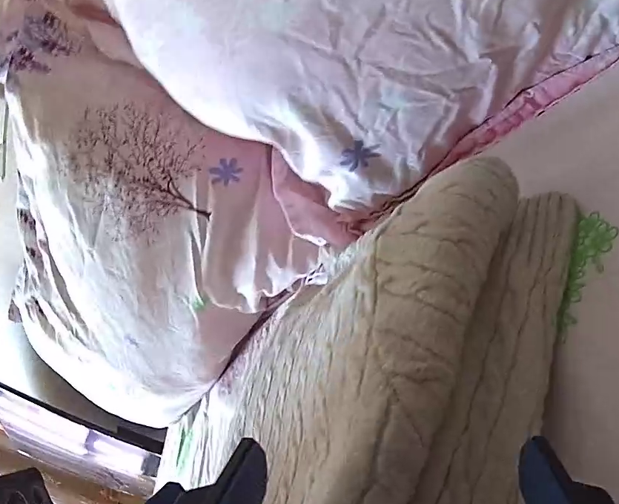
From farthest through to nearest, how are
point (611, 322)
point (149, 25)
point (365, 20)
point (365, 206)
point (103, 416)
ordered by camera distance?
point (103, 416)
point (365, 206)
point (149, 25)
point (365, 20)
point (611, 322)

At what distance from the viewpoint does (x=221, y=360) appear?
1.783 ft

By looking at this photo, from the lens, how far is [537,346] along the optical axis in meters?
0.16

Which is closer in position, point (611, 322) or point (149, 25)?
point (611, 322)

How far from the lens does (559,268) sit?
0.18m

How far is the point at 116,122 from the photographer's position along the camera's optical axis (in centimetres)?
36.5

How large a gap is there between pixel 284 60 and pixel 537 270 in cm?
17.0

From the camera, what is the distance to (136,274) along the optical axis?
1.445ft

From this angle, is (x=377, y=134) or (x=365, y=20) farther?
(x=377, y=134)

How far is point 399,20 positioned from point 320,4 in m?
0.04

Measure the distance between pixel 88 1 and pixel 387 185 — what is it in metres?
0.33

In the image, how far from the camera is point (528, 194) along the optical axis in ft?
0.75

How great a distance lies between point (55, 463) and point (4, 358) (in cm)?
126.8

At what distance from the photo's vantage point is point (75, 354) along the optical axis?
0.57 meters

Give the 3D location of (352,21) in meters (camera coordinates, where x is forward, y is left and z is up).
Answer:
(0.209, -0.016, 0.117)

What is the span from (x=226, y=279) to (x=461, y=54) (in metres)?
0.30

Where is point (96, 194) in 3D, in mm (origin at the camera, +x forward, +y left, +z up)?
(387, 197, 60)

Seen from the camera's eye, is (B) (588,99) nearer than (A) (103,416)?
Yes

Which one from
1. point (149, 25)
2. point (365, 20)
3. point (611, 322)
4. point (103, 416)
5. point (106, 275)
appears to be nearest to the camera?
point (611, 322)

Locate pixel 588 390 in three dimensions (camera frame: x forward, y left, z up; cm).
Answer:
(14.4, -10.6, -5.0)

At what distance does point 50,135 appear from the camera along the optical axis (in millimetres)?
363

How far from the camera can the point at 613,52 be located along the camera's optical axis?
0.21 m

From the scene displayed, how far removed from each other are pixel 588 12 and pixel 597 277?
145 millimetres
